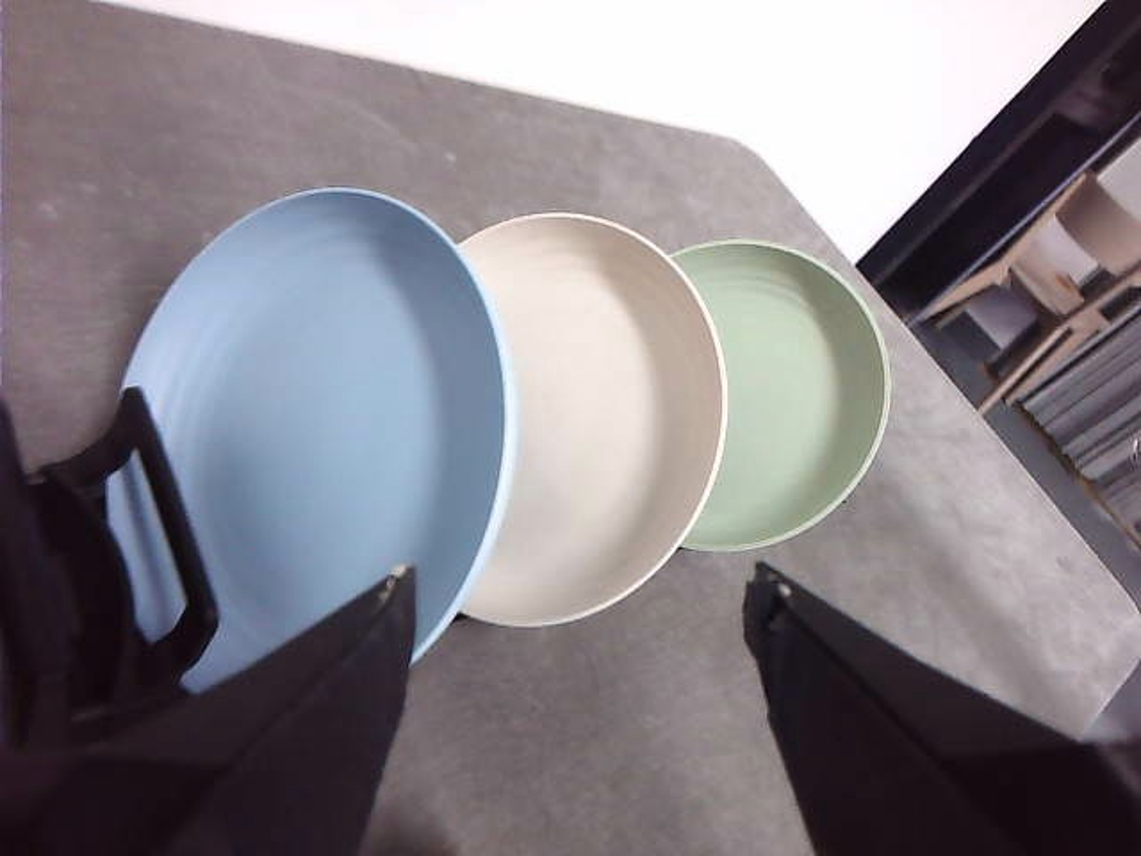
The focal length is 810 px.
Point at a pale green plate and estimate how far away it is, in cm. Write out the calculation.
Location: (787, 384)
Opposite edges: (780, 247), (787, 540)
Apparent span = √((787 - 780)² + (540 - 247)²) = 293 px
Actual span ≈ 18.5 cm
Depth = focal length · actual span / apparent span = 810 · 18.5 / 293 = 51.1 cm
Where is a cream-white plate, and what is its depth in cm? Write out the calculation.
Location: (596, 411)
Opposite edges: (593, 218), (595, 612)
Apparent span = √((595 - 593)² + (612 - 218)²) = 394 px
Actual span ≈ 18.7 cm
Depth = focal length · actual span / apparent span = 810 · 18.7 / 394 = 38.4 cm
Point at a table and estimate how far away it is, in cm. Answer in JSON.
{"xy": [214, 127], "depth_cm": 57.3}
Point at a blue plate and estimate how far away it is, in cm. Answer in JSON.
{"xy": [312, 418], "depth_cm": 34.6}
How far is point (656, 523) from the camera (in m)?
0.361
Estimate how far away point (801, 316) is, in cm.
51.7
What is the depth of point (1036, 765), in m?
0.064
